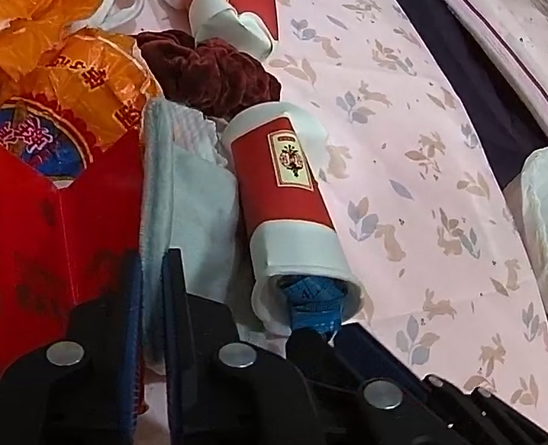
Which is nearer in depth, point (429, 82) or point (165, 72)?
point (165, 72)

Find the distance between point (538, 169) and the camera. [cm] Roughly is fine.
roughly 38 centimeters

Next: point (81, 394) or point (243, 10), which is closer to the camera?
point (81, 394)

